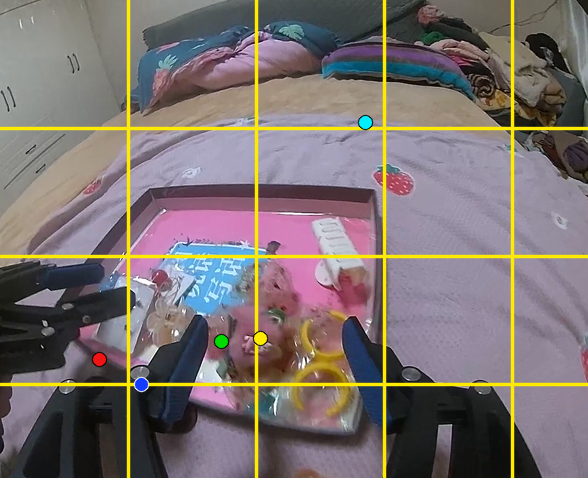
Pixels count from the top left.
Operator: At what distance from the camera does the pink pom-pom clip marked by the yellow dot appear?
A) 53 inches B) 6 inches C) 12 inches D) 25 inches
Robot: B) 6 inches
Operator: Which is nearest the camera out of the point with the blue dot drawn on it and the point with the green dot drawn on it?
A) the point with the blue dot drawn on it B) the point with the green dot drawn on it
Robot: A) the point with the blue dot drawn on it
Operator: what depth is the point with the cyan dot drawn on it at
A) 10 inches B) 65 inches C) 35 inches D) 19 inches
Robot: D) 19 inches
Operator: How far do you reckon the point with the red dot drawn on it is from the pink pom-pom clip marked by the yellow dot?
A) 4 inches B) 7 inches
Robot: B) 7 inches
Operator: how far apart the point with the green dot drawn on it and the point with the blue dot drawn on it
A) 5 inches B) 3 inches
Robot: A) 5 inches
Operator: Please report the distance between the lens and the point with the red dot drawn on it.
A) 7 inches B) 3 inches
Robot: A) 7 inches
